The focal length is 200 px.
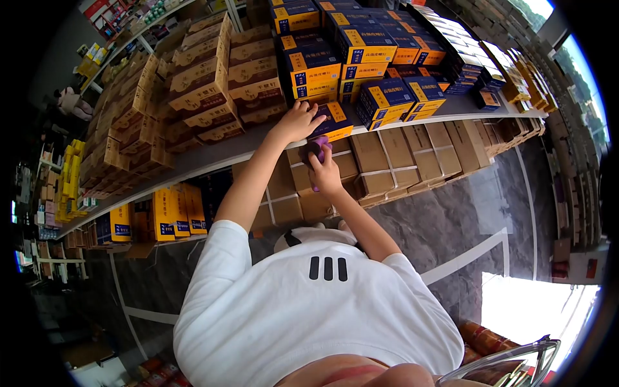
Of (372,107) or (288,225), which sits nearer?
(372,107)

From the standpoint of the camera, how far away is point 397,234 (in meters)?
1.58

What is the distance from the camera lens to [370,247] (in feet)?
1.43

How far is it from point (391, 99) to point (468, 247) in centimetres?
199.6

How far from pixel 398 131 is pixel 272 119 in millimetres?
597

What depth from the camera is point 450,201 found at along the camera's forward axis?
161.2cm

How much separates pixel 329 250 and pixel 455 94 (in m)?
0.81

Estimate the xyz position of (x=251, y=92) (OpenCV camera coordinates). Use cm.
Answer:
(-16.0, -25.9, 44.9)

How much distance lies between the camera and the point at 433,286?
1.50m

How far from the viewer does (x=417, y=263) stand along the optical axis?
5.010ft

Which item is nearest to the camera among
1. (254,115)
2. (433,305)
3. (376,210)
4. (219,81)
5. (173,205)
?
(433,305)

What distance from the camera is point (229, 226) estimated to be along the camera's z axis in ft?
1.14

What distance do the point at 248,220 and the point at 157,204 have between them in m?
0.91

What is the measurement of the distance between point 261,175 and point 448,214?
185.9 centimetres

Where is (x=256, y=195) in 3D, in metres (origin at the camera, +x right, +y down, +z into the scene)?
(-0.119, 0.006, 0.399)

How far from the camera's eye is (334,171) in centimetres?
48.4

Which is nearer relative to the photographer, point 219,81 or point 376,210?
point 219,81

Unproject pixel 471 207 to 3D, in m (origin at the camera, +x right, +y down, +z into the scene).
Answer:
(1.692, 0.156, 1.625)

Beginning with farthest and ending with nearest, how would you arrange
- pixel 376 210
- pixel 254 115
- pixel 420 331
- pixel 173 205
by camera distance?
pixel 376 210
pixel 173 205
pixel 254 115
pixel 420 331

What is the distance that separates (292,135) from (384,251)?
13.18 inches

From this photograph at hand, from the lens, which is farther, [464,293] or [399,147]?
[464,293]

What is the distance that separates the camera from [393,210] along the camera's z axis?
155.6cm

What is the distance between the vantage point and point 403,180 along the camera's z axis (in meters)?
0.80
